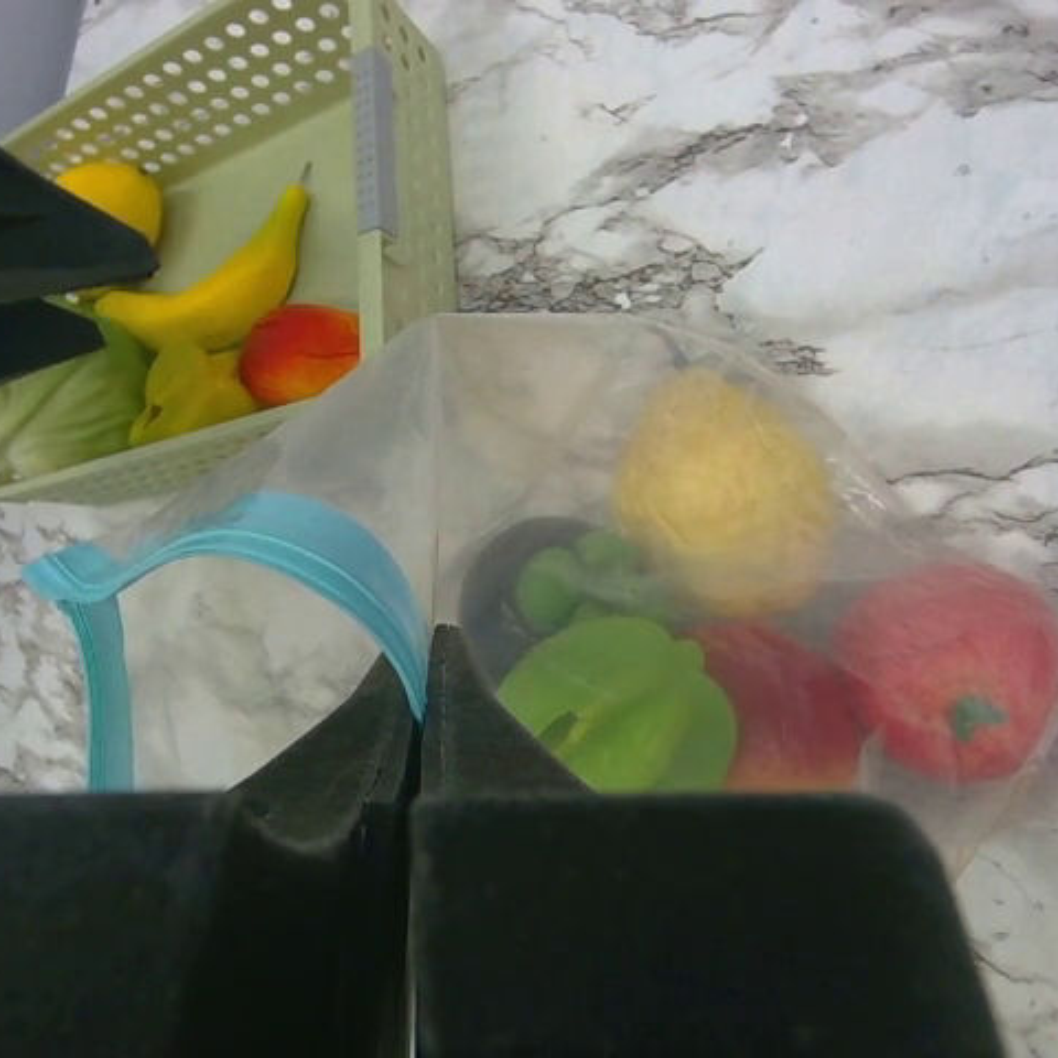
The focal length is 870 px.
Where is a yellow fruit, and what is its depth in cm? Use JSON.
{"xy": [724, 497], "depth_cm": 30.6}
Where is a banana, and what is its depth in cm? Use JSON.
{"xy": [210, 314], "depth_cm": 44.5}
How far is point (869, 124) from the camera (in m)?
0.322
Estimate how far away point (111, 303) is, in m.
0.481
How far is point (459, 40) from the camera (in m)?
0.429
